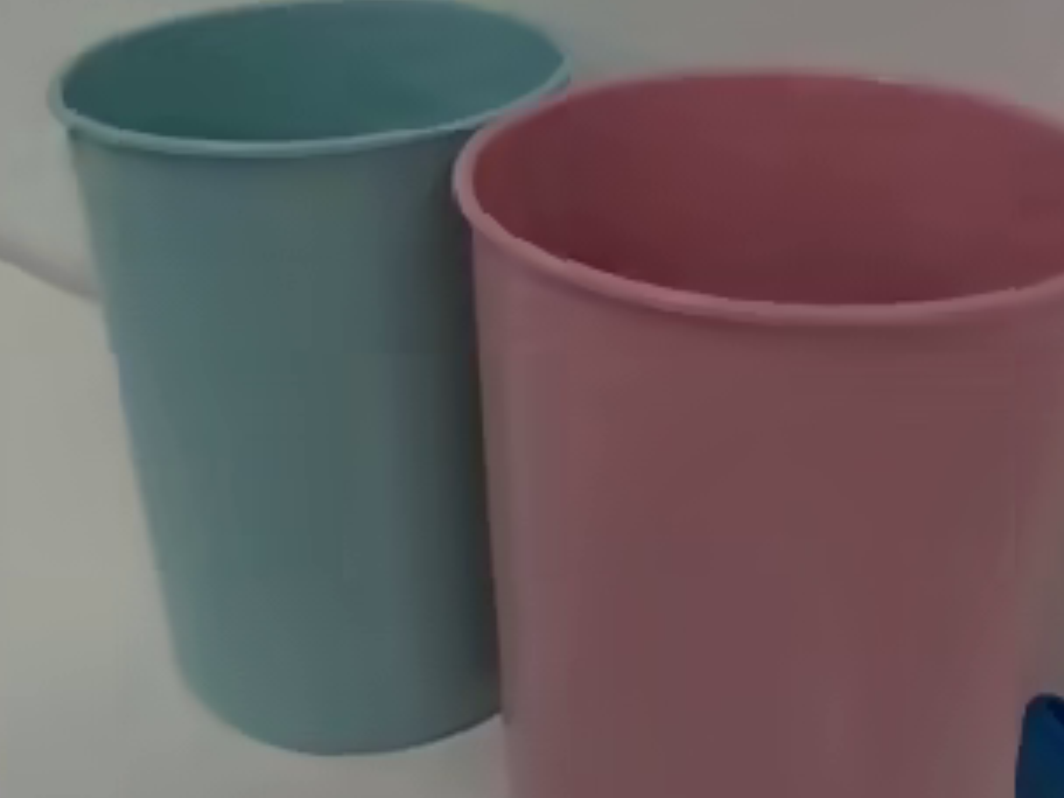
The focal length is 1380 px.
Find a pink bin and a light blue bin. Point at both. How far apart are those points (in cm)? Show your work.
Pink bin: at (782, 467), depth ≈ 28.8 cm
Light blue bin: at (281, 250), depth ≈ 37.6 cm
Gap in the image plane ≈ 12.9 cm
Depth gap = 37.6 - 28.8 = 8.8 cm
Distance = √(gap in the image plane² + depth gap²) = √(12.9² + 8.8²) = 15.6 cm
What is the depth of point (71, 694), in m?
0.498
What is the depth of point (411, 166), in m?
0.370
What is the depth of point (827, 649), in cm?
31.4
